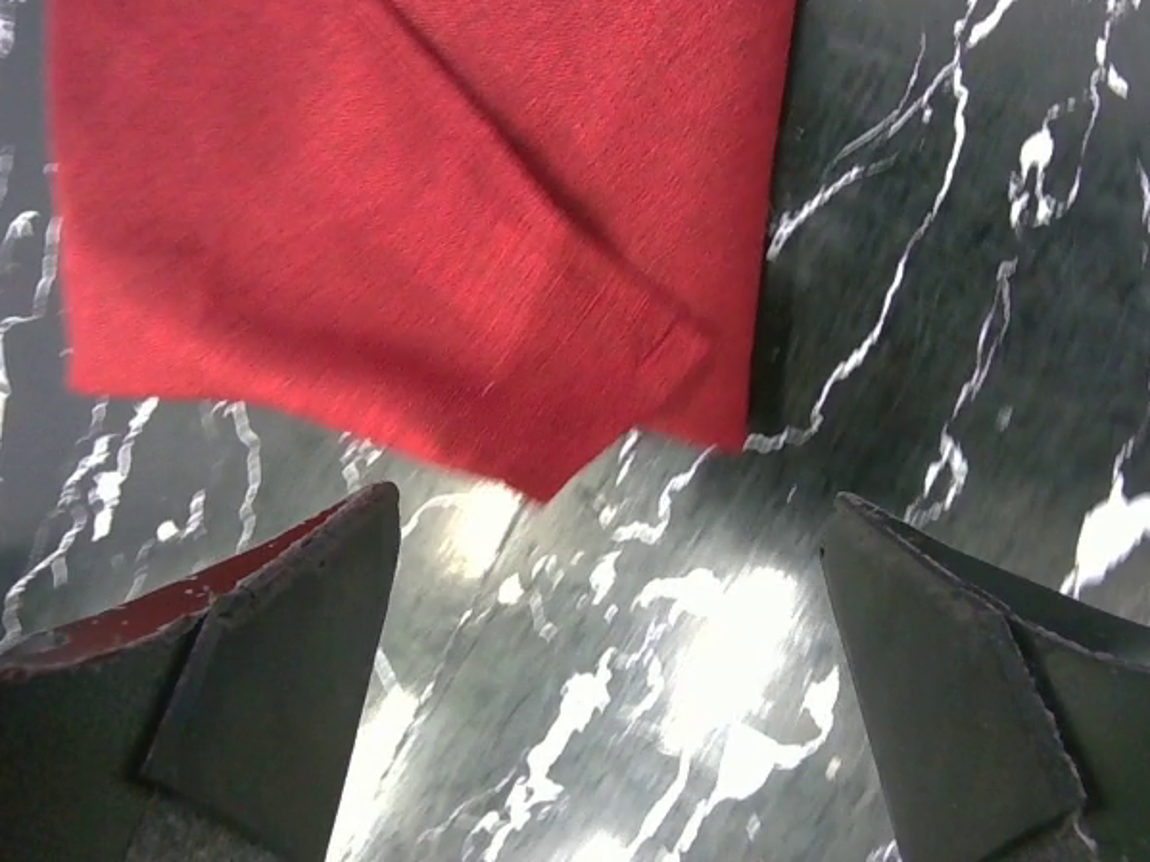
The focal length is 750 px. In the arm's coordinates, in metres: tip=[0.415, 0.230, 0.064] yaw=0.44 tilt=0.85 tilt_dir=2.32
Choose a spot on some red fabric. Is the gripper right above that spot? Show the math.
Red fabric: pixel (425, 198)
Where the gripper would land: (671, 468)
Offset right in the image ≈ -0.059 m
Offset up in the image ≈ 0.071 m
Image right, in the arm's axes = (cos(yaw), sin(yaw)) = (cos(0.44), sin(0.44)) = (0.905, 0.426)
Image up, in the arm's axes = (-sin(yaw), cos(yaw)) = (-0.426, 0.905)
Move = offset right × image right + offset up × image up = -0.059 × (0.905, 0.426) + 0.071 × (-0.426, 0.905) = (-0.084, 0.039) m
Goal = tip + move = (0.415, 0.230) + (-0.084, 0.039) = (0.331, 0.269) m
Length of the move = √((-0.084)² + 0.039²) = 0.093 m
Lined up (within 0.02 m)? 0.093 ≥ 0.02, so no
